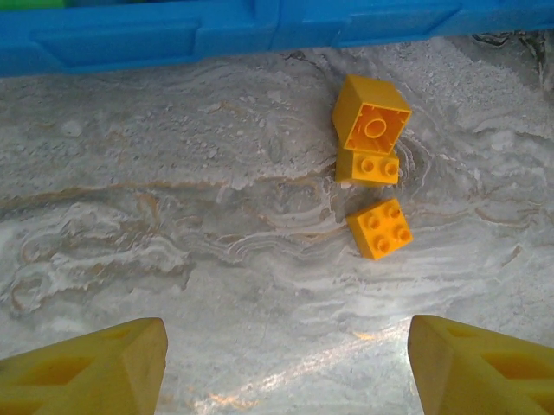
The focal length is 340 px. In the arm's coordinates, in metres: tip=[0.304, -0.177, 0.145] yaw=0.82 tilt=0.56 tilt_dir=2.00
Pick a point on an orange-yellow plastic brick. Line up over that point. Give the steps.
Orange-yellow plastic brick: pixel (372, 112)
Spot straight below the gripper: (239, 276)
Gap right in the picture ≈ 0.074 m
Gap up in the picture ≈ 0.098 m
Picture right, in the arm's axes = (cos(yaw), sin(yaw)) = (cos(0.82), sin(0.82)) = (0.682, 0.731)
Picture up, in the arm's axes = (-sin(yaw), cos(yaw)) = (-0.731, 0.682)
Move = gap right * picture right + gap up * picture up = 0.074 * (0.682, 0.731) + 0.098 * (-0.731, 0.682) = (-0.021, 0.121) m
New position = tip + move = (0.304, -0.177) + (-0.021, 0.121) = (0.283, -0.056) m
Length of the move = sqrt((-0.021)^2 + 0.121^2) = 0.123 m
Lined up already (within 0.02 m)? 0.123 >= 0.02, so no
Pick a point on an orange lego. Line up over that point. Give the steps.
Orange lego: pixel (379, 228)
Spot straight below the gripper: (239, 276)
Gap right in the picture ≈ 0.088 m
Gap up in the picture ≈ 0.030 m
Picture right, in the arm's axes = (cos(yaw), sin(yaw)) = (cos(0.82), sin(0.82)) = (0.682, 0.731)
Picture up, in the arm's axes = (-sin(yaw), cos(yaw)) = (-0.731, 0.682)
Move = gap right * picture right + gap up * picture up = 0.088 * (0.682, 0.731) + 0.030 * (-0.731, 0.682) = (0.038, 0.085) m
New position = tip + move = (0.304, -0.177) + (0.038, 0.085) = (0.342, -0.092) m
Length of the move = sqrt(0.038^2 + 0.085^2) = 0.093 m
Lined up already (within 0.02 m)? 0.093 >= 0.02, so no
